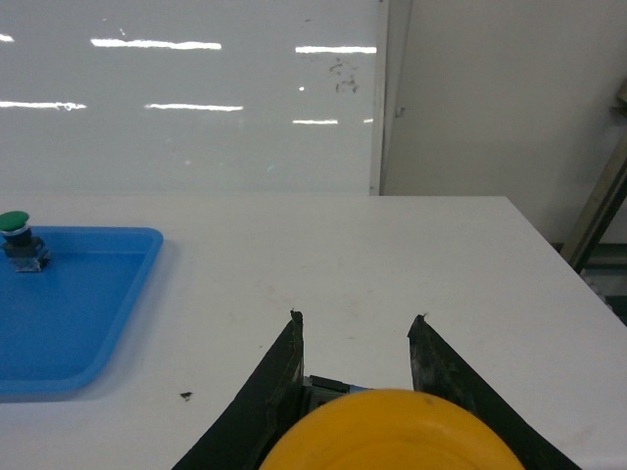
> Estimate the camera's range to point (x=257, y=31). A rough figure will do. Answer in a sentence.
The depth is 63 centimeters.
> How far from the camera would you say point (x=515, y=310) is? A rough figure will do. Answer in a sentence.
Its depth is about 51 centimeters.
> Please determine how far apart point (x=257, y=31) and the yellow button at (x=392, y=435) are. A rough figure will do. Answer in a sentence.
I get 69 centimeters.
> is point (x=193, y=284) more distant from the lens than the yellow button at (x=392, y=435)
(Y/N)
Y
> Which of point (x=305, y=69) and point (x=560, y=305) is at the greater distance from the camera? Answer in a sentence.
That would be point (x=305, y=69).
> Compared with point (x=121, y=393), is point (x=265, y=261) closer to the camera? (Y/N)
N
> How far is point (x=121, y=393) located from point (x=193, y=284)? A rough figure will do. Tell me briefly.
Close to 16 centimeters.
